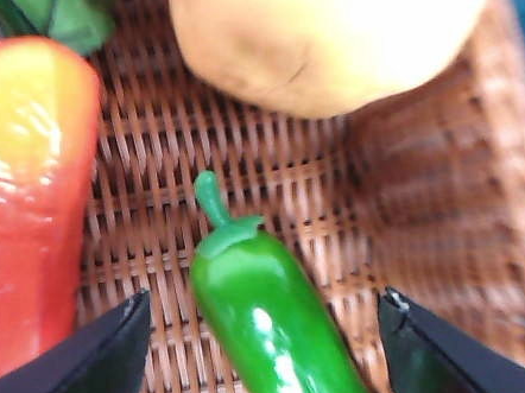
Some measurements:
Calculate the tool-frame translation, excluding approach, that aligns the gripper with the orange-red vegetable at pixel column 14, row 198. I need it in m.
0.067 left and 0.021 up
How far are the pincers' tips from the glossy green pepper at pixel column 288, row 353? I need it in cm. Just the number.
2.9
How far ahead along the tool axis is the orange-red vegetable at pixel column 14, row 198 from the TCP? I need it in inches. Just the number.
1.1
